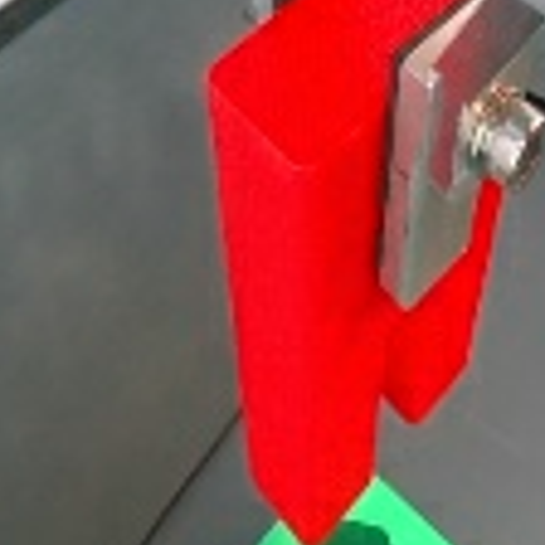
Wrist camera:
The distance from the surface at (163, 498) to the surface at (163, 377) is 5.4 cm.
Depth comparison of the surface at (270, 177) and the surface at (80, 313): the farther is the surface at (80, 313).
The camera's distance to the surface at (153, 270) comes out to 45.8 cm.
